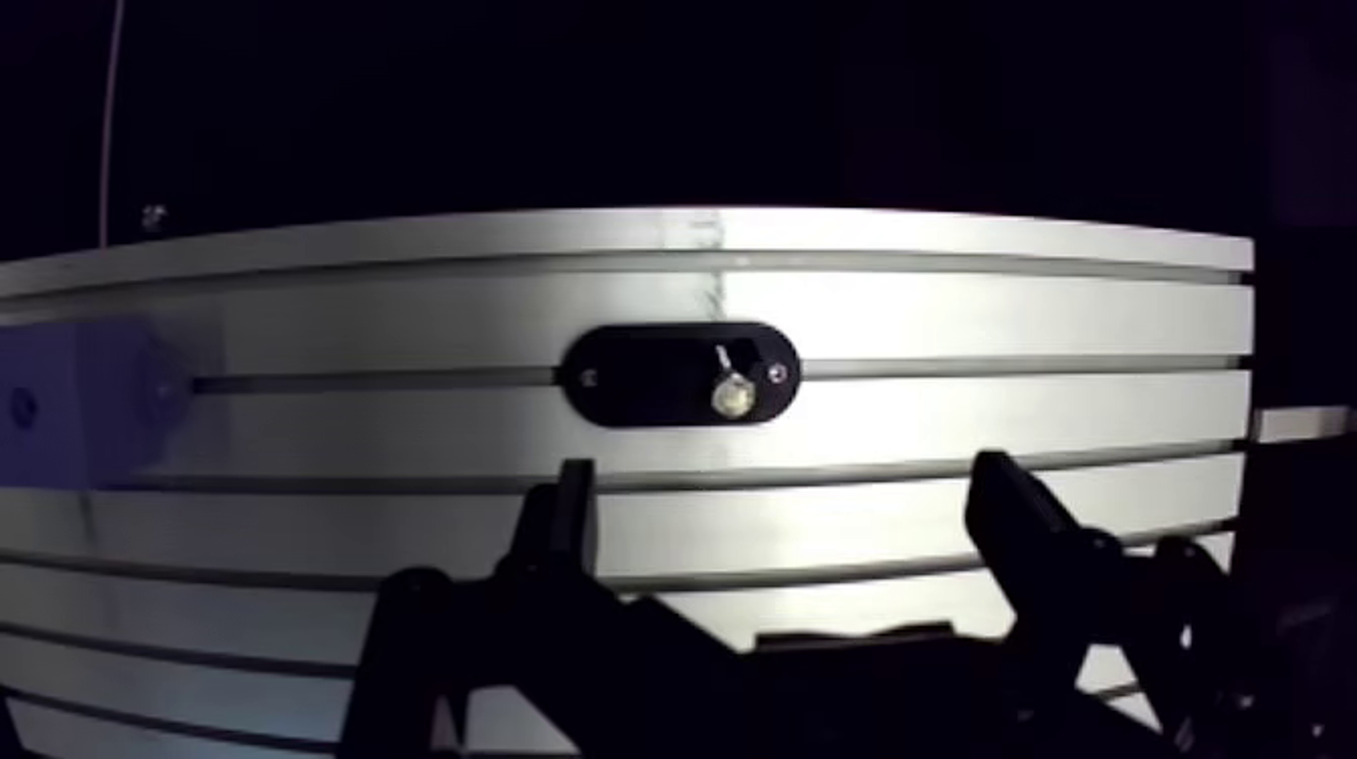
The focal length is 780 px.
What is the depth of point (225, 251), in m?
0.332
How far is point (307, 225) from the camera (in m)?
0.333
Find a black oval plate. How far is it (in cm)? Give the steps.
Location: (635, 378)
Edges: (554, 374), (802, 374)
Apparent span = 802 - 554 = 248 px
Actual span ≈ 10.9 cm
Depth = focal length · actual span / apparent span = 780 · 10.9 / 248 = 34.3 cm
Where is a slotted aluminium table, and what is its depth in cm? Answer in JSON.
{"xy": [950, 305], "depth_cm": 34.8}
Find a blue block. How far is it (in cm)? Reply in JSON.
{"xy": [71, 396], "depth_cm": 26.7}
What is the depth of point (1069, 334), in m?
0.352
